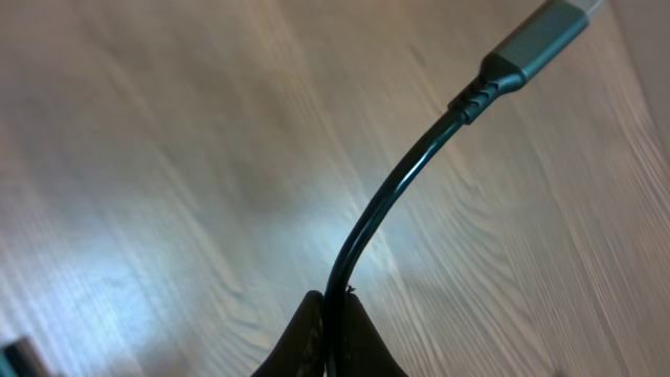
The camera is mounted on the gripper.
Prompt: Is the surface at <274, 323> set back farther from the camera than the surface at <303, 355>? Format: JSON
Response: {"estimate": true}

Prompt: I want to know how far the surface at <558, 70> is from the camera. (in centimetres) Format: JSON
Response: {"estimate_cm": 40.5}

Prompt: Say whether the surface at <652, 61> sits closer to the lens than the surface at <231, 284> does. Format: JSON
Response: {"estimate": false}

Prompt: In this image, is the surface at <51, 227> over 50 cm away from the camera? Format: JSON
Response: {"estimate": false}

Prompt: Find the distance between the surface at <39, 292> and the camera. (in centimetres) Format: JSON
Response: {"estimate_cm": 32.4}

